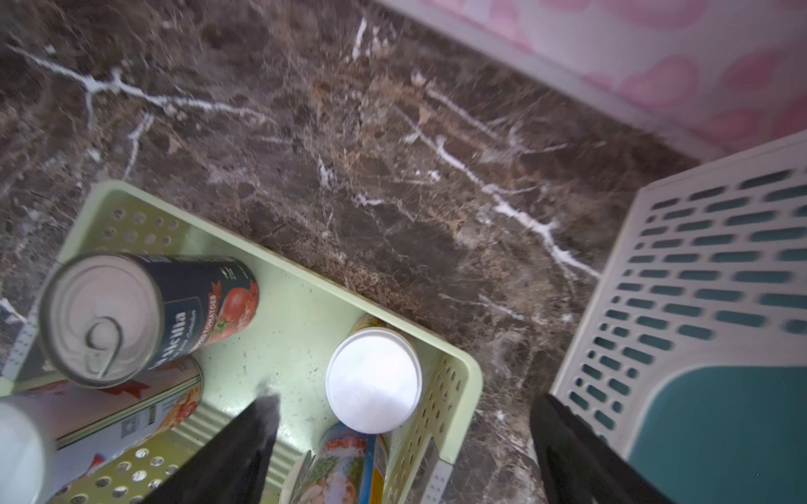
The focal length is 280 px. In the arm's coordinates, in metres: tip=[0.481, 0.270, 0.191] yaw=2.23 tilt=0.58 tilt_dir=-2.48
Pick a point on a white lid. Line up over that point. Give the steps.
White lid: at (374, 380)
Spot straight below the gripper: (402, 348)
Error right in the image ≈ -0.020 m
Error up in the image ≈ -0.020 m
Image right, in the arm's axes = (cos(yaw), sin(yaw)) = (cos(2.23), sin(2.23)) = (-0.612, 0.790)
Image up, in the arm's axes = (-sin(yaw), cos(yaw)) = (-0.790, -0.612)
Move = error right * image right + error up * image up = -0.020 * (-0.612, 0.790) + (-0.020) * (-0.790, -0.612) = (0.028, -0.004) m
Target = tip + move = (0.481, 0.270) + (0.028, -0.004) = (0.509, 0.266) m
Length of the move = sqrt(0.028^2 + (-0.004)^2) = 0.028 m
Lined up before the move (within 0.02 m)? 0.028 >= 0.02, so no
